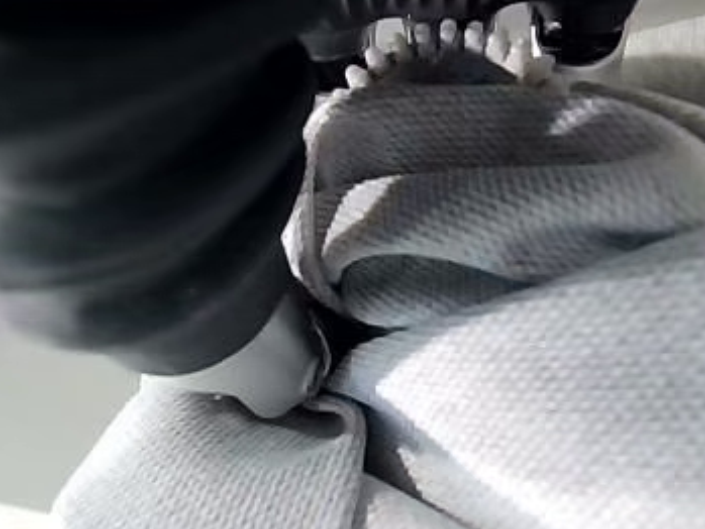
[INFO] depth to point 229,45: 2.4 inches
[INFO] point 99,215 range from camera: 2.5 inches
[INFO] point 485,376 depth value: 3.2 inches
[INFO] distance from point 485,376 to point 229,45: 2.0 inches
